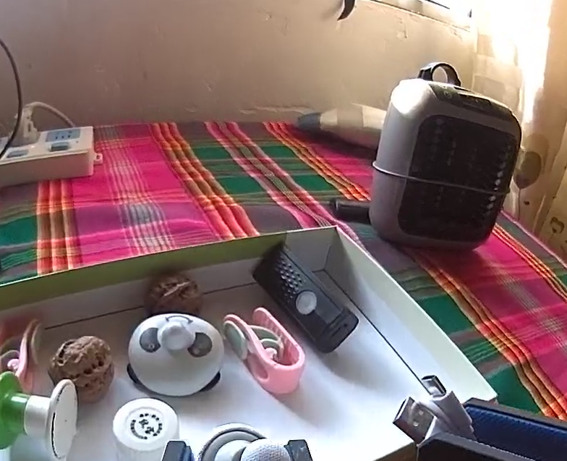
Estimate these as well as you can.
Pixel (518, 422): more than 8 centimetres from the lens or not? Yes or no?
yes

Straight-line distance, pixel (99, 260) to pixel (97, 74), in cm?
32.9 centimetres

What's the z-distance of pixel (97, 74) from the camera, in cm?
49.0 centimetres

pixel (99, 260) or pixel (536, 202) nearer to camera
pixel (99, 260)

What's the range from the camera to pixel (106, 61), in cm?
48.9 centimetres

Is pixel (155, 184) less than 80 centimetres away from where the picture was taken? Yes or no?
yes

